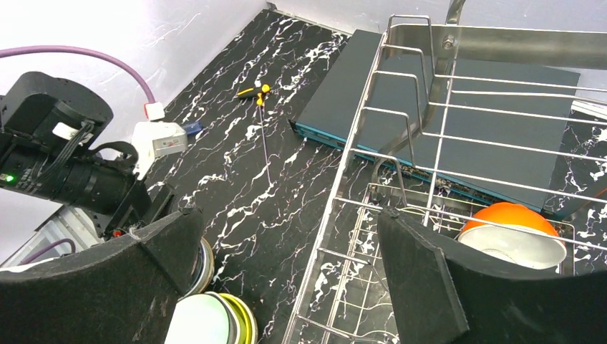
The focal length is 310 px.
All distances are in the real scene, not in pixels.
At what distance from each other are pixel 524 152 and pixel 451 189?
12.7cm

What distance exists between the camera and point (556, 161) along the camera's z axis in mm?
529

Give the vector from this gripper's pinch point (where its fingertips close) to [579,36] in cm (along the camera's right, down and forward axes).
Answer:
(18.9, -10.9, 5.3)

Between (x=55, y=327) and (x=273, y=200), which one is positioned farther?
(x=273, y=200)

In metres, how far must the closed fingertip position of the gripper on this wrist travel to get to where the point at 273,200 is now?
0.464

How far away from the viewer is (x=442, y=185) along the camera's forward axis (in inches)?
21.18

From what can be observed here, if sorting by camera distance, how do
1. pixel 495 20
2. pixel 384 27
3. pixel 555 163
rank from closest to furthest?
1. pixel 555 163
2. pixel 495 20
3. pixel 384 27

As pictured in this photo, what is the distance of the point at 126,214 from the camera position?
14.10 inches

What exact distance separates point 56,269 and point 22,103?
0.283 m

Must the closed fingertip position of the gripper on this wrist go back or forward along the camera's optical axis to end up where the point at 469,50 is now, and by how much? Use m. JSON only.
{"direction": "forward", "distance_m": 0.088}

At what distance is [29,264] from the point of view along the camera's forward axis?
66.6 centimetres

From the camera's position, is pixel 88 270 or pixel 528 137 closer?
pixel 88 270

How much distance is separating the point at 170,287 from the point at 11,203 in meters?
0.747

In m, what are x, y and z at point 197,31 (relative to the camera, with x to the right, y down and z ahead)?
(-0.268, -0.359, 0.773)

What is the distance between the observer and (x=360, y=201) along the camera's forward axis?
0.572m

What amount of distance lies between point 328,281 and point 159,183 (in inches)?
16.87

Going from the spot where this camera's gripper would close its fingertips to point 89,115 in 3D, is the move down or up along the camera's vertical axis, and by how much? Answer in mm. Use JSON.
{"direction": "up", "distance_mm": 75}

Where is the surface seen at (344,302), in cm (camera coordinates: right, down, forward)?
(6.5, 20.4, 49.9)

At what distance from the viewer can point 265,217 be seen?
59.6cm

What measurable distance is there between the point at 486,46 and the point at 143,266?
0.865ft

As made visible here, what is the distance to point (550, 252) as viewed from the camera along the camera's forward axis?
1.294ft

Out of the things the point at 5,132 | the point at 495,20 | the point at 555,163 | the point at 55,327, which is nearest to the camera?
the point at 55,327

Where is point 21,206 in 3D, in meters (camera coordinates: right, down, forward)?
(-0.590, 0.065, 0.640)

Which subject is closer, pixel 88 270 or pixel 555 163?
pixel 88 270

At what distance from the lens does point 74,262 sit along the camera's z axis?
7.8 centimetres

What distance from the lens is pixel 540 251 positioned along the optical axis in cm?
40.8

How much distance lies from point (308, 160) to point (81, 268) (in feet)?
1.860
